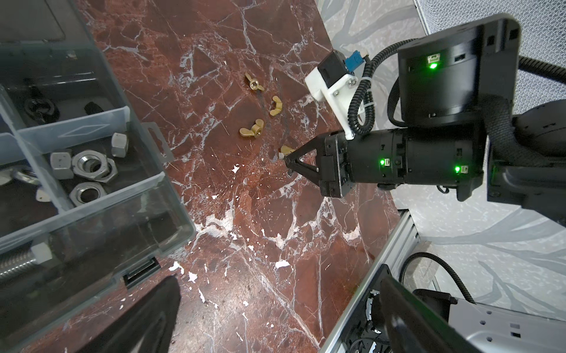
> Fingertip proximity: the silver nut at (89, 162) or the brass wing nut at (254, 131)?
The silver nut is nearer.
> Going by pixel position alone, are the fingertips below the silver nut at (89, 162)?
Yes.
